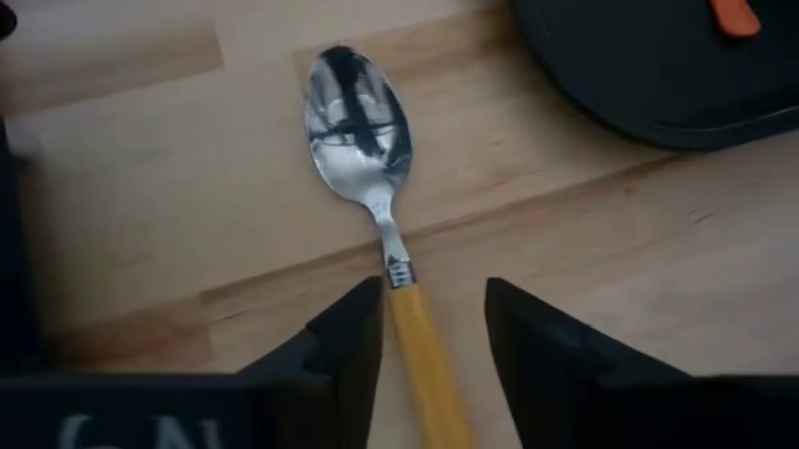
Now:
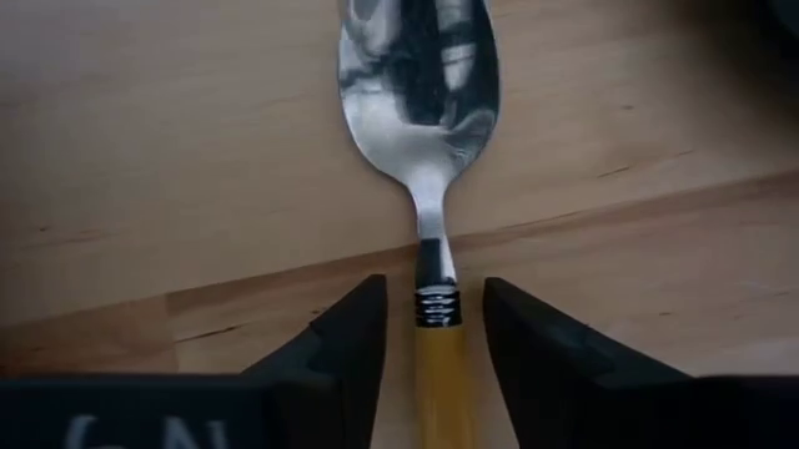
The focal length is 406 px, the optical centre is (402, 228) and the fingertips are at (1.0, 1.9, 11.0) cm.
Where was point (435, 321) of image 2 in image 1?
[399, 283]
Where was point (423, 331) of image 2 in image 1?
[394, 291]
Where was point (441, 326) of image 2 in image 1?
[404, 285]
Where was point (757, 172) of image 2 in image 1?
[581, 180]
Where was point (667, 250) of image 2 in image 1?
[533, 232]
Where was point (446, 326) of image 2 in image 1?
[407, 285]
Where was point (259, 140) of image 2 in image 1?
[260, 184]
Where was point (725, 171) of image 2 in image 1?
[562, 180]
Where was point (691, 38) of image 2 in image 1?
[532, 100]
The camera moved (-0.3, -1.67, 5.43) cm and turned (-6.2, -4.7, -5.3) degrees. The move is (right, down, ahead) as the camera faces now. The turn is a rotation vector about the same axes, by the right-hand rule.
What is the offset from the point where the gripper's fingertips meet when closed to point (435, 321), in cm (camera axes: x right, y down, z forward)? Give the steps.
Same point in image 1: (399, 283)
Lens distortion: small
Corrected for the turn = (399, 283) rotated by (6.2, 4.7, 5.3) degrees = (429, 240)
Disparity in y = 240 − 321 = -81 px
Pixels from centre = 240 − 228 = 12 px
Depth = (focal length × move down − pixels from centre × move ahead) / disparity = (406 × (-1.67) − 12 × 5.43) / (-81) = (-678.02 − 65.16) / (-81) = -743.18 / (-81) = 9.2 cm
Right of the camera = (x − centre x) × depth / focal length = (435 − 402) × 9.2 / 406 = 0.7 cm
Down from the camera = (y − centre y) × depth / focal length = (321 − 228) × 9.2 / 406 = 2.1 cm
Offset = (right, down, depth) − fingertips = (0.7, 2.1, 9.2) − (1.0, 1.9, 11.0) = (-0.3, 0.2, -1.8) cm
Between the fingers? yes
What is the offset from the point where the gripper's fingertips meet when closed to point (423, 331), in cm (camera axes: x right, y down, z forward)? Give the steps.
Same point in image 1: (394, 291)
Lens distortion: small
Corrected for the turn = (394, 291) rotated by (6.2, 4.7, 5.3) degrees = (424, 247)
Disparity in y = 247 − 331 = -84 px
Pixels from centre = 247 − 228 = 19 px
Depth = (focal length × move down − pixels from centre × move ahead) / disparity = (406 × (-1.67) − 19 × 5.43) / (-84) = (-678.02 − 103.17) / (-84) = -781.19 / (-84) = 9.3 cm
Right of the camera = (x − centre x) × depth / focal length = (423 − 402) × 9.3 / 406 = 0.5 cm
Down from the camera = (y − centre y) × depth / focal length = (331 − 228) × 9.3 / 406 = 2.4 cm
Offset = (right, down, depth) − fingertips = (0.5, 2.4, 9.3) − (1.0, 1.9, 11.0) = (-0.5, 0.5, -1.7) cm
Between the fingers? yes
